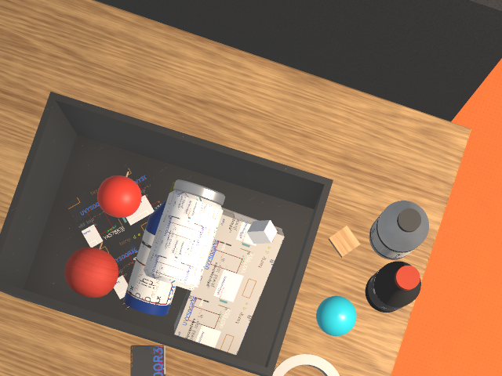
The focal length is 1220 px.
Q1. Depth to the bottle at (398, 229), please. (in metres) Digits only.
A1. 1.60

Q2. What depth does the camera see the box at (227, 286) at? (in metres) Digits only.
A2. 1.66

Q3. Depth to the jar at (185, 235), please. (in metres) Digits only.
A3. 1.56

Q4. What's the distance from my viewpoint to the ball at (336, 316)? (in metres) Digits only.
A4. 1.68

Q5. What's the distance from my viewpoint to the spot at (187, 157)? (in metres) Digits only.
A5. 1.67

